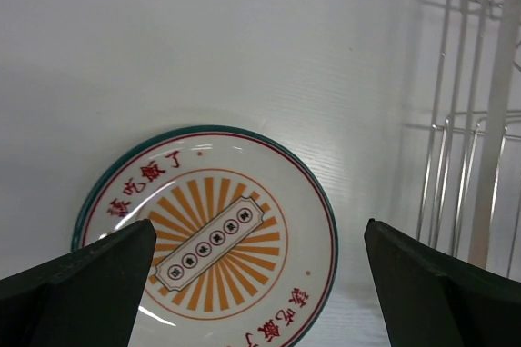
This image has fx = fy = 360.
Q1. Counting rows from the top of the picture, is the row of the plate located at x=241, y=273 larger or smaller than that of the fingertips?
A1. Larger

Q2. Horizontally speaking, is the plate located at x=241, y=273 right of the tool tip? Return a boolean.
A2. False

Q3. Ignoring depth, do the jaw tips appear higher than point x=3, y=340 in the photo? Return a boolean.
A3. True

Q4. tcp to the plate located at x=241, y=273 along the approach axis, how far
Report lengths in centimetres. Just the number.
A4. 4.9

